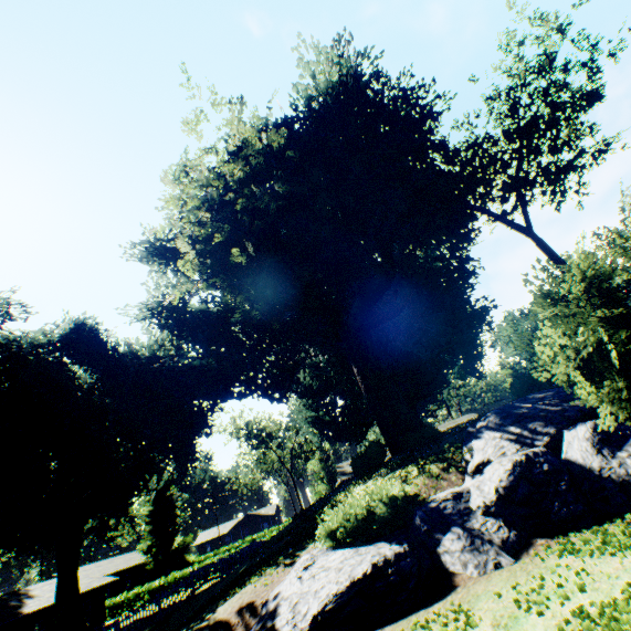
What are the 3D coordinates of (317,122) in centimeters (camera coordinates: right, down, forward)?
(17, -1304, 2329)

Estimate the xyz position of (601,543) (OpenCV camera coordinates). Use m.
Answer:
(5.37, 4.25, 6.69)

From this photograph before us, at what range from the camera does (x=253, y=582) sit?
10.5 m

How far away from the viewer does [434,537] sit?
8682mm

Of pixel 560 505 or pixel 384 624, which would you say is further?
pixel 560 505

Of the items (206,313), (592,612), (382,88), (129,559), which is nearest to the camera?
(592,612)

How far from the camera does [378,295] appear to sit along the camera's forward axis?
28199mm

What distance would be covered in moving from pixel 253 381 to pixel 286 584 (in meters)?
20.0

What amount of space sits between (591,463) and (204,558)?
73.6 metres

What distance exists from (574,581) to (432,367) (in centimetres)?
3313

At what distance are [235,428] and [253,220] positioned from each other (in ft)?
142

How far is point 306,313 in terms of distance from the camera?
24259 millimetres

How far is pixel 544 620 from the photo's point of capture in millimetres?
5082

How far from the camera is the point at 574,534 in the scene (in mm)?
7591

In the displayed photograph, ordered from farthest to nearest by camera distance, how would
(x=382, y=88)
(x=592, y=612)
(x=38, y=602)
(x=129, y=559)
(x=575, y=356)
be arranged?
(x=129, y=559)
(x=38, y=602)
(x=382, y=88)
(x=575, y=356)
(x=592, y=612)

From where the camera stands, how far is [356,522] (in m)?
9.69

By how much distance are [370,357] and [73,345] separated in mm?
26119

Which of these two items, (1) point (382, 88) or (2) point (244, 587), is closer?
(2) point (244, 587)

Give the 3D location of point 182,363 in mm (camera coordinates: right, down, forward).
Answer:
(-11418, 4030, 30919)

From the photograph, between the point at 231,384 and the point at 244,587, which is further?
the point at 231,384

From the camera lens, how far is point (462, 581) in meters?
7.66

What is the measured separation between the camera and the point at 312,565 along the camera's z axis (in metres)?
9.12

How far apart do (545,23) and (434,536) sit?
2610 cm
